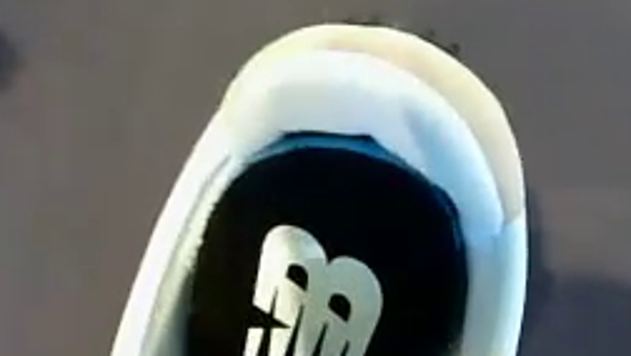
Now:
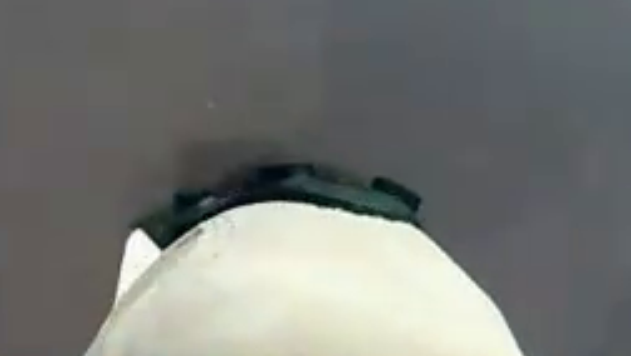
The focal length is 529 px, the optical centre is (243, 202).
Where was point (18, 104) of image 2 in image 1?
[172, 15]
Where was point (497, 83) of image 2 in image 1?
[576, 16]
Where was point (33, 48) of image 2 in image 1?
out of view
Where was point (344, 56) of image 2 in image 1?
out of view
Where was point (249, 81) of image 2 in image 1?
[363, 2]
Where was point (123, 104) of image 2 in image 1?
[260, 16]
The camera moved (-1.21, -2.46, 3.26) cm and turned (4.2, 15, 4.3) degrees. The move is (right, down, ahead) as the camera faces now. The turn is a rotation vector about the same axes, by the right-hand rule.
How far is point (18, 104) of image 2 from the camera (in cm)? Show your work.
Match in image 1: (172, 15)
Lens distortion: too large to triangulate
Depth ~ 16.1 cm
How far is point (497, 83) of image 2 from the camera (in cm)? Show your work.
Match in image 1: (576, 16)
Lens distortion: too large to triangulate
Depth ~ 16.2 cm
